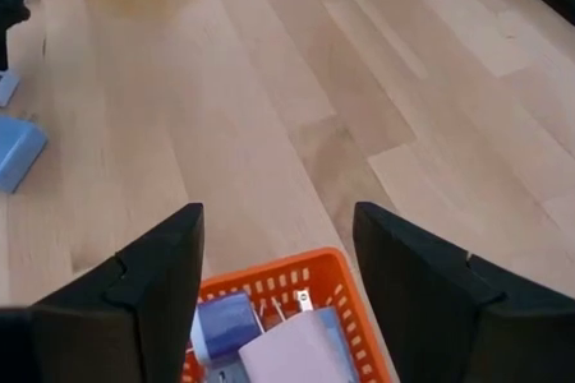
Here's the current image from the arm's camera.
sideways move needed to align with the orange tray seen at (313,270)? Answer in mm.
28 millimetres right
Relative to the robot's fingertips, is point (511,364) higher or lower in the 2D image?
lower
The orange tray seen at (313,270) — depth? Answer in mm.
approx. 236 millimetres
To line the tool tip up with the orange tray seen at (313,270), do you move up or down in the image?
down
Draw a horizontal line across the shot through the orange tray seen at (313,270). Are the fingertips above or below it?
above
